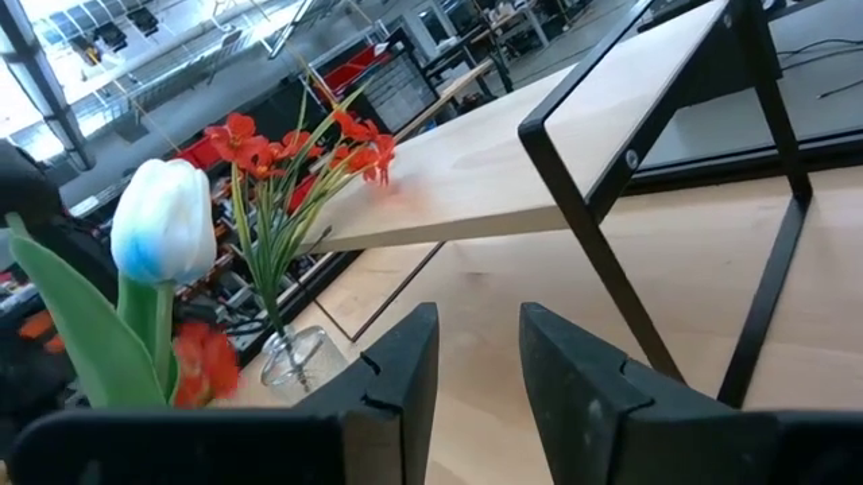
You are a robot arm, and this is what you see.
<question>wondering how long the white tulip is
(in inches) Leave out the unit.</question>
<answer>1.7</answer>
<question>How far away from the viewer does the white tulip sit? (in inches) Leave out the unit.</question>
<answer>5.9</answer>
